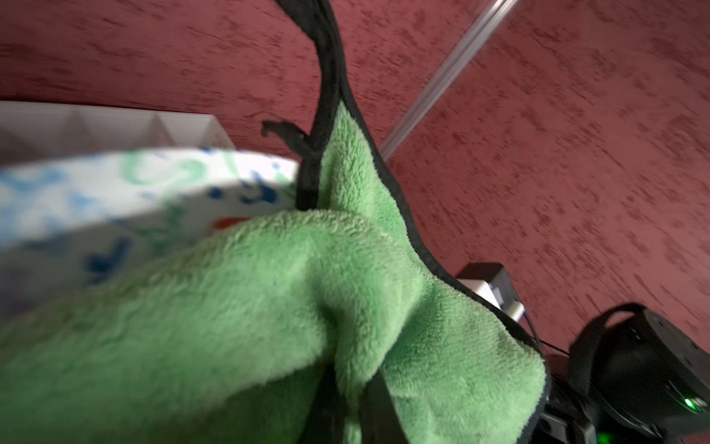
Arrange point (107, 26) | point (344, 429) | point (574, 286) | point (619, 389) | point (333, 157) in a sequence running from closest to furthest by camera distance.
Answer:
point (344, 429), point (333, 157), point (619, 389), point (107, 26), point (574, 286)

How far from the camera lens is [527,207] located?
60.2 centimetres

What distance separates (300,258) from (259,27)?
1.307 ft

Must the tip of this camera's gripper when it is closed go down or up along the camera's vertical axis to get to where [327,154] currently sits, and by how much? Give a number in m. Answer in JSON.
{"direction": "up", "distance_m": 0.073}

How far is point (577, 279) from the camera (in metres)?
0.558

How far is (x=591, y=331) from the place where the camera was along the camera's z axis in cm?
19.7

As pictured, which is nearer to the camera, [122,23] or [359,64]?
[122,23]

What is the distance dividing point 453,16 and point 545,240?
1.696 feet

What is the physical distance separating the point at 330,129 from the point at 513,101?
0.680m

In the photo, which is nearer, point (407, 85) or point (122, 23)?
point (122, 23)

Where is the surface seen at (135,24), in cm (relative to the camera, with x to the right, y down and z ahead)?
(-24.8, -20.9, 28.3)

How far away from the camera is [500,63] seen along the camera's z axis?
23.65 inches

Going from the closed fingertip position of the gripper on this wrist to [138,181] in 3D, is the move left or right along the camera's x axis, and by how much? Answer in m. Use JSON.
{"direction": "left", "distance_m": 0.052}

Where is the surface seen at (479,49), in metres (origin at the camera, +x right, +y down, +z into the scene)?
(0.319, -0.402, 0.624)

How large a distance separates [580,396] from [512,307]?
0.098 metres

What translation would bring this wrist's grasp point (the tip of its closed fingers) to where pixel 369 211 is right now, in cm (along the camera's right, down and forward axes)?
(0.6, -5.4, 0.1)

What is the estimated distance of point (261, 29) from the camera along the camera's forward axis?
1.162 feet

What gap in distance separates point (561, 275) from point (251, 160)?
2.395 feet

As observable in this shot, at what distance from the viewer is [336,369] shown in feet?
0.247

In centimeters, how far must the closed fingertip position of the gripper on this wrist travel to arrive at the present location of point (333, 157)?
7.2

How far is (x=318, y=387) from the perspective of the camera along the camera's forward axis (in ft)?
0.248

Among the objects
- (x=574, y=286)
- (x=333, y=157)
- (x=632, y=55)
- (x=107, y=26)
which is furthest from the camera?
(x=574, y=286)

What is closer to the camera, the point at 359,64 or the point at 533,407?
the point at 533,407

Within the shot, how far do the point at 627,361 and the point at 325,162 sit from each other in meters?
0.241

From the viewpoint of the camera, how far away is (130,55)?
302 mm

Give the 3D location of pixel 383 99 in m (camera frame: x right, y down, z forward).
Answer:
(0.079, -0.289, 0.635)

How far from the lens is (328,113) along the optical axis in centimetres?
8.8
